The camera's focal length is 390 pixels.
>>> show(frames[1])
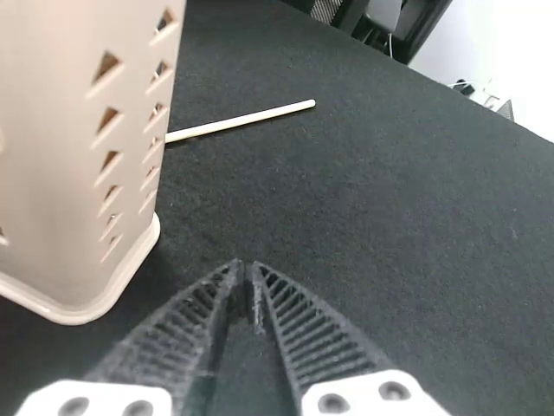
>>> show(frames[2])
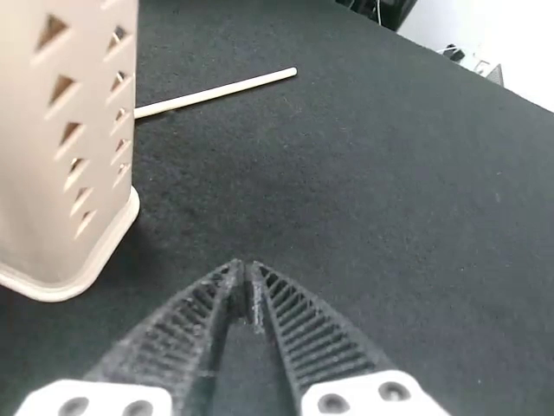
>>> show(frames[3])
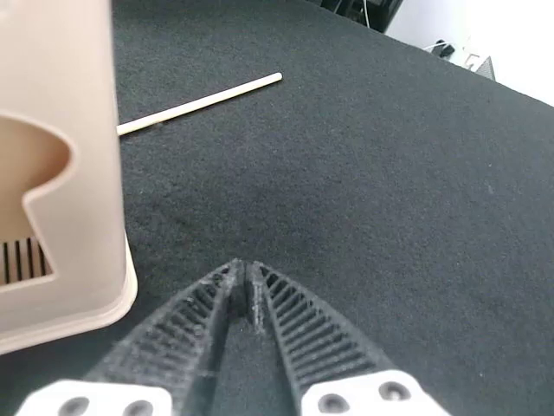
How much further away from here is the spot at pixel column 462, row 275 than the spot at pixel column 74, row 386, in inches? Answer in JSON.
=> {"estimate_in": 6.2}
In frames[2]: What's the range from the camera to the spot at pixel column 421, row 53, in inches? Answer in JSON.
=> {"estimate_in": 15.1}
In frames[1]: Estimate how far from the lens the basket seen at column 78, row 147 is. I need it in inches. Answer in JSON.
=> {"estimate_in": 3.8}
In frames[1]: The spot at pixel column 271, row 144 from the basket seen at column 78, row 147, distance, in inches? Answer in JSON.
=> {"estimate_in": 7.1}
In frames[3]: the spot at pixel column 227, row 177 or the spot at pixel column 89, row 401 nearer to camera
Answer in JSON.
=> {"estimate": "spot at pixel column 89, row 401"}
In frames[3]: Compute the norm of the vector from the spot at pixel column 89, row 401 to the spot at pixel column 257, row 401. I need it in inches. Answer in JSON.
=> {"estimate_in": 4.3}
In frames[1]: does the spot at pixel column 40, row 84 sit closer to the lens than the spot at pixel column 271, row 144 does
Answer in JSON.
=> {"estimate": true}
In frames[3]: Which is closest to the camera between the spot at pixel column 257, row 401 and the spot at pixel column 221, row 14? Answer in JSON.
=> {"estimate": "spot at pixel column 257, row 401"}
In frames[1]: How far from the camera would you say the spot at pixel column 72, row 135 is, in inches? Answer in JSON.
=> {"estimate_in": 3.6}
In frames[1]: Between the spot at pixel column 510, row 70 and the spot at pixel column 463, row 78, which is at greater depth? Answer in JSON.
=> {"estimate": "spot at pixel column 463, row 78"}
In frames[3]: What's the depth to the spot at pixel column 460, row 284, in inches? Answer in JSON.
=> {"estimate_in": 9.1}
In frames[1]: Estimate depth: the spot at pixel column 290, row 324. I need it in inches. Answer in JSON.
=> {"estimate_in": 3.9}
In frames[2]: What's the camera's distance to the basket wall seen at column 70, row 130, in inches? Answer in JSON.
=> {"estimate_in": 4.6}
